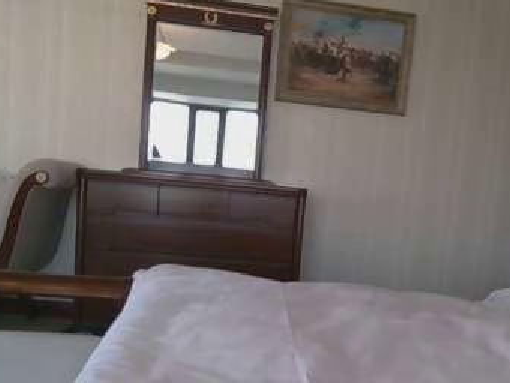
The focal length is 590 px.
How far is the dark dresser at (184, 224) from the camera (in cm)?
295.0
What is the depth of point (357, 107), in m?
3.561
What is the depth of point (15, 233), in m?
2.650
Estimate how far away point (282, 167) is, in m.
3.535
